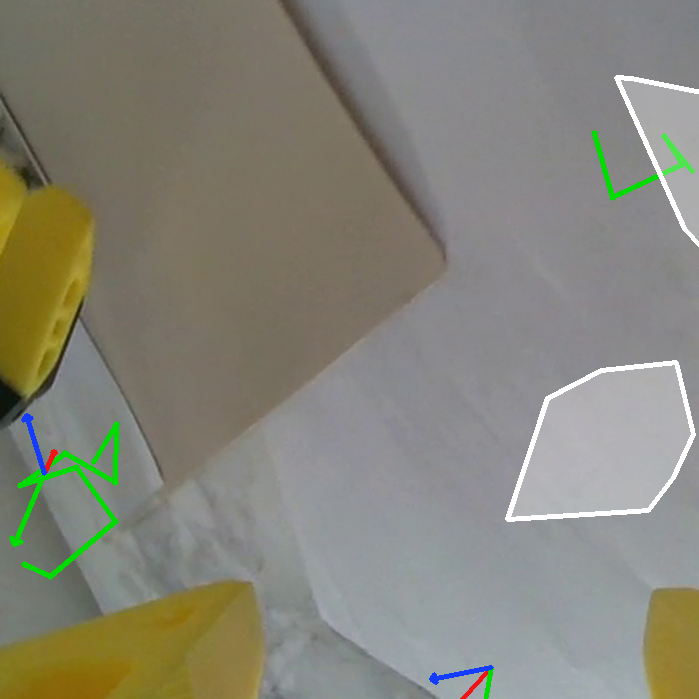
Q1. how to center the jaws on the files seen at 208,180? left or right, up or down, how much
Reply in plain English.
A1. 7.6 cm to the left and 2.8 cm up, roughly.

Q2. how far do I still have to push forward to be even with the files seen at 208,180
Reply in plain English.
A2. Around 14.8 cm forward.

